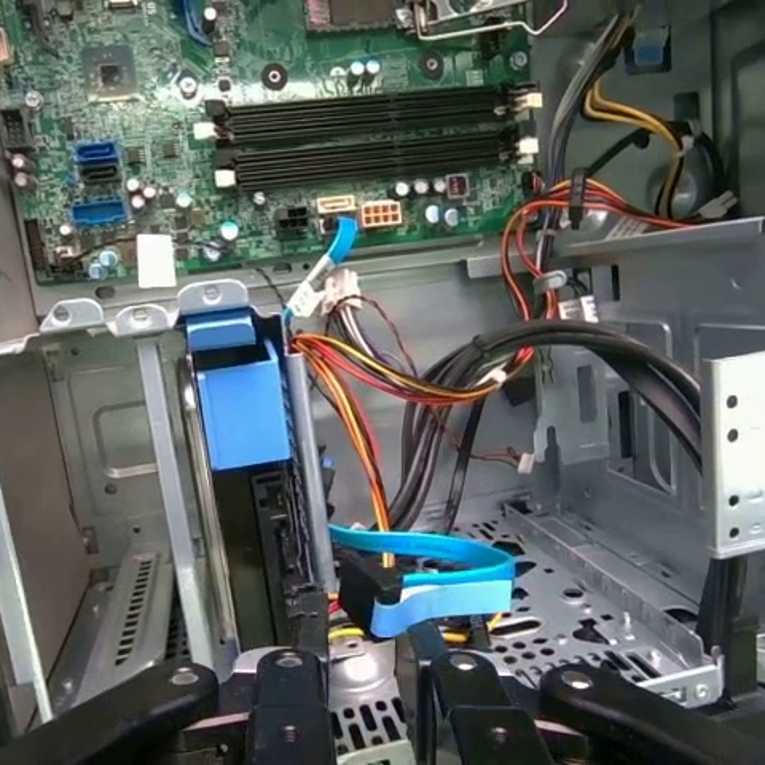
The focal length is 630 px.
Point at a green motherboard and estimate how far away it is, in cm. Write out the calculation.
Pixel: (223, 126)
Opposite edges: (3, 141), (517, 141)
Apparent size = 517 - 3 = 514 px
True size ~ 23.7 cm
Distance = focal length * true size / apparent size = 630 * 23.7 / 514 = 29.0 cm
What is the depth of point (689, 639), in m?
0.208
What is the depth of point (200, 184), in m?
0.293
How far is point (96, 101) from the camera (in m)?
0.282
